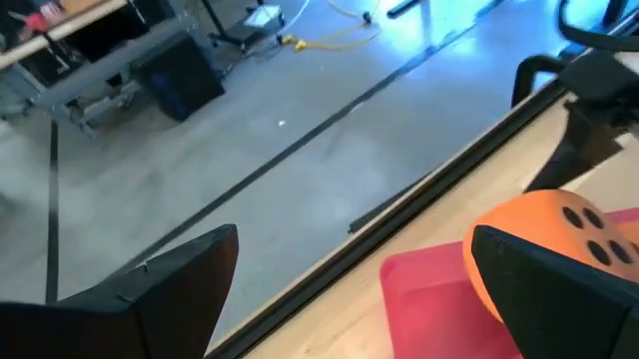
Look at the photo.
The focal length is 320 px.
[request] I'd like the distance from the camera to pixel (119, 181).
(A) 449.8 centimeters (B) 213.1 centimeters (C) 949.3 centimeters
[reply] (B) 213.1 centimeters
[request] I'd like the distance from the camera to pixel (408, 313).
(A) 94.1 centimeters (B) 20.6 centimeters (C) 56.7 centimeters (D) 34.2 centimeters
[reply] (D) 34.2 centimeters
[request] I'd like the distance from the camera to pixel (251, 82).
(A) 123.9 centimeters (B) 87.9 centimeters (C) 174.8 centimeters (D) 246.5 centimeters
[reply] (D) 246.5 centimeters
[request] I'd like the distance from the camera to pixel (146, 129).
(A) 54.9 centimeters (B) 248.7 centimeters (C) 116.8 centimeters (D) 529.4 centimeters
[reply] (B) 248.7 centimeters
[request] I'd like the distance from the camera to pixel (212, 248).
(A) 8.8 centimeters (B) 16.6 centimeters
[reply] (A) 8.8 centimeters
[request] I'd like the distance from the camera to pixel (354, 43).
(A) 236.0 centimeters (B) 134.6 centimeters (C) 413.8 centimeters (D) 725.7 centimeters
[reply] (A) 236.0 centimeters
